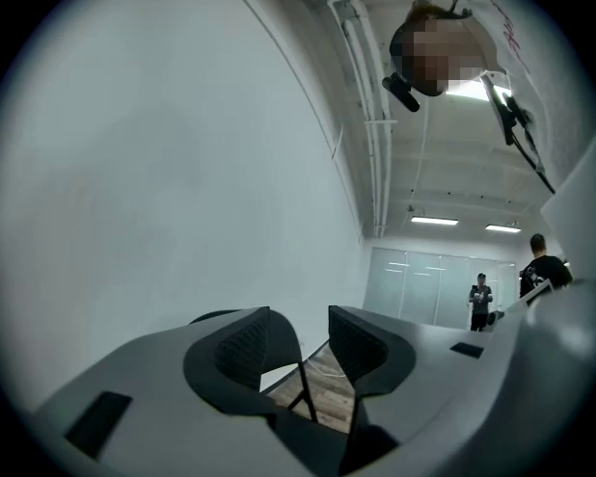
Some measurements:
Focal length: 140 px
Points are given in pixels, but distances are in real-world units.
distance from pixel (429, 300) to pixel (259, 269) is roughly 431.4 cm
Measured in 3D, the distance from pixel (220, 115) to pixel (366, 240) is 415.1 cm.
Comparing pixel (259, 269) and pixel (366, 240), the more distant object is pixel (366, 240).
